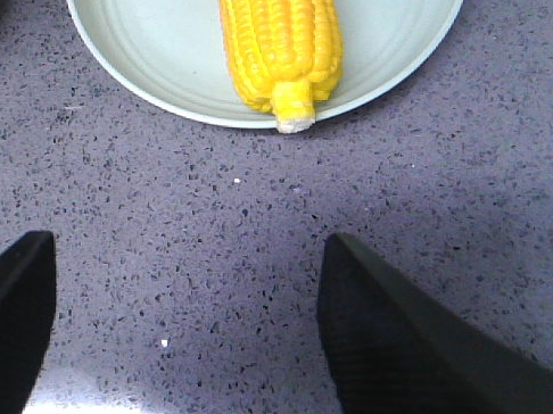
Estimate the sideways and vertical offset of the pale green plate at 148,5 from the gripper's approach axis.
Left by 2.1 centimeters; up by 2.9 centimeters
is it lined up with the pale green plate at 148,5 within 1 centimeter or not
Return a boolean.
False
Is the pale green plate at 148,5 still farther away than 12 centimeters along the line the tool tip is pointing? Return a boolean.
True
